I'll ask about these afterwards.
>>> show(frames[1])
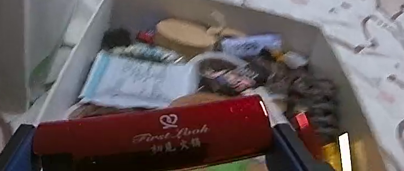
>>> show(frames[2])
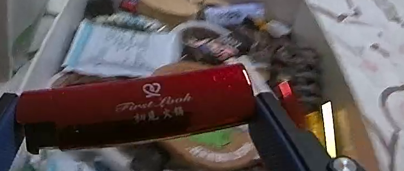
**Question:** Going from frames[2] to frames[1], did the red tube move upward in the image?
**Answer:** no

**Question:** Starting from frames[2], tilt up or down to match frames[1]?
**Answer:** up

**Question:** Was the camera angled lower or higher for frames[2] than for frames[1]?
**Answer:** lower

